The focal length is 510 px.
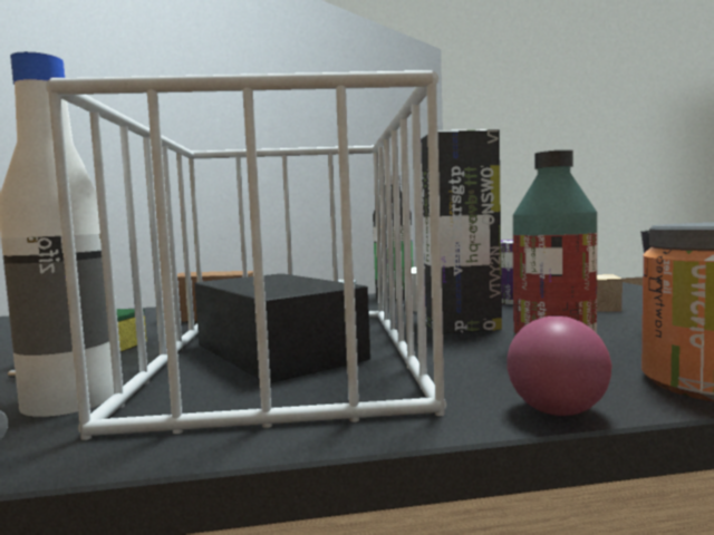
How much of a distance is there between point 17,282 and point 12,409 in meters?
0.090

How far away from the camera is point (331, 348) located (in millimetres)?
404

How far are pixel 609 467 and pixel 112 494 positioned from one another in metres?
0.252

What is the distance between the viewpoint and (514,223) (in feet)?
1.398

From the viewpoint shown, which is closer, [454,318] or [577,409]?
[577,409]

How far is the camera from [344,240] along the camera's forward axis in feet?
0.947

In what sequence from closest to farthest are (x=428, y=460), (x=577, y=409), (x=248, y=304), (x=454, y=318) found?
(x=428, y=460)
(x=577, y=409)
(x=248, y=304)
(x=454, y=318)

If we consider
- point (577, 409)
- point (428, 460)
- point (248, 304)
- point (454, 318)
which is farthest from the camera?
point (454, 318)

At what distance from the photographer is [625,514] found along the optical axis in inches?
48.75

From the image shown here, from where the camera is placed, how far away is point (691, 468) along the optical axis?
0.282 m

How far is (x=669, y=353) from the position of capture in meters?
0.319

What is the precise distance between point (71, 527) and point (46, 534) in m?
0.011

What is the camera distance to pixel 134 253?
14.76 inches

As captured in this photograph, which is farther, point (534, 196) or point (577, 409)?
point (534, 196)

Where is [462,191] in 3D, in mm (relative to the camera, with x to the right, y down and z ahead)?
(103, -75, 498)

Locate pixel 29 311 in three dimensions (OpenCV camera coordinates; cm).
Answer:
(-20.6, 2.8, 32.0)

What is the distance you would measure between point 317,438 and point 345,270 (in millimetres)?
94

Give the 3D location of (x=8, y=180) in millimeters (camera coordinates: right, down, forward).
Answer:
(-219, -55, 321)

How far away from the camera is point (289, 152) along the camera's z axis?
1.850 feet

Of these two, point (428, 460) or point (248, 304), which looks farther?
point (248, 304)

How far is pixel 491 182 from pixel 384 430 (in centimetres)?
30.2

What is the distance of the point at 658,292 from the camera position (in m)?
0.324

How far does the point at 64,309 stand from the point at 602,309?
54.1cm
